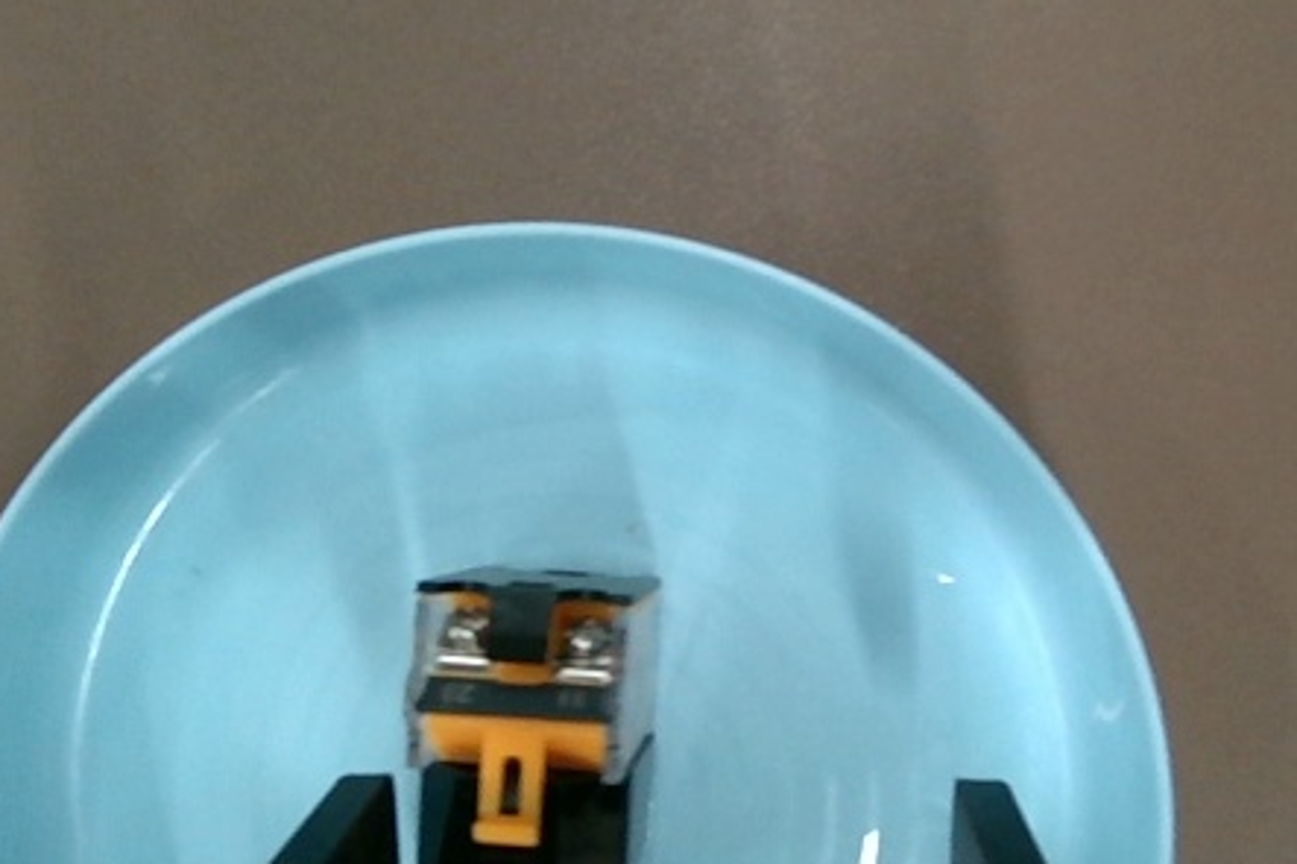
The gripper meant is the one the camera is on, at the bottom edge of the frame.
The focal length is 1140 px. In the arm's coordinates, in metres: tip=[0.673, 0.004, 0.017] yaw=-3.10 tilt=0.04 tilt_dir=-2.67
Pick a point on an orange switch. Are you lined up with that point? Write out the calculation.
Orange switch: pixel (528, 809)
Going straight down, the gripper lands at: (676, 804)
Error right in the picture ~ -0.018 m
Error up in the picture ~ 0.013 m
Picture right, in the arm's axes = (cos(yaw), sin(yaw)) = (cos(-3.10), sin(-3.10)) = (-0.999, -0.042)
Picture up, in the arm's axes = (-sin(yaw), cos(yaw)) = (0.042, -0.999)
Move = error right * picture right + error up * picture up = -0.018 * (-0.999, -0.042) + 0.013 * (0.042, -0.999) = (0.019, -0.012) m
Target = tip + move = (0.673, 0.004) + (0.019, -0.012) = (0.692, -0.008) m
Distance to move = sqrt(0.019**2 + (-0.012)**2) = 0.022 m
Lined up (within 0.02 m)? 0.022 >= 0.02, so no
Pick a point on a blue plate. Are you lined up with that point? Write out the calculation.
Blue plate: pixel (209, 505)
Going straight down, the gripper lands at: (676, 804)
Error right in the picture ~ -0.070 m
Error up in the picture ~ 0.052 m
Picture right, in the arm's axes = (cos(yaw), sin(yaw)) = (cos(-3.10), sin(-3.10)) = (-0.999, -0.042)
Picture up, in the arm's axes = (-sin(yaw), cos(yaw)) = (0.042, -0.999)
Move = error right * picture right + error up * picture up = -0.070 * (-0.999, -0.042) + 0.052 * (0.042, -0.999) = (0.072, -0.049) m
Target = tip + move = (0.673, 0.004) + (0.072, -0.049) = (0.745, -0.045) m
Distance to move = sqrt(0.072**2 + (-0.049)**2) = 0.087 m
Lined up (within 0.02 m)? 0.087 >= 0.02, so no
